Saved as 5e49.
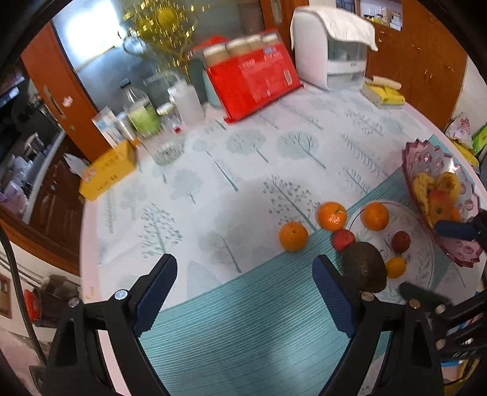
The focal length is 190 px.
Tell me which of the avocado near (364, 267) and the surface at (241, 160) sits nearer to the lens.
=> avocado near (364, 267)
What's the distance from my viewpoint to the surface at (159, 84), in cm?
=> 38.9
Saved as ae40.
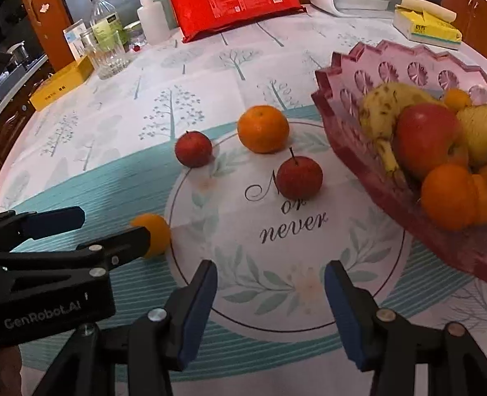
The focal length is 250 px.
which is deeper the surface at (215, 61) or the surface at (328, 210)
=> surface at (215, 61)
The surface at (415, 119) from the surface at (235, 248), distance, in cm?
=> 16.7
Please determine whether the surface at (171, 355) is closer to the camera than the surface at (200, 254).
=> Yep
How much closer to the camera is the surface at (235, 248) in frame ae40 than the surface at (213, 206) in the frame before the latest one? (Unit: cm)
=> 13.8
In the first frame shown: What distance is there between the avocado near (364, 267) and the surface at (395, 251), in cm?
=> 10.1
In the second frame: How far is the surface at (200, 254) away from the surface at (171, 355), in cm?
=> 12.2
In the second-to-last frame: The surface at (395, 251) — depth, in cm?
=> 21.4
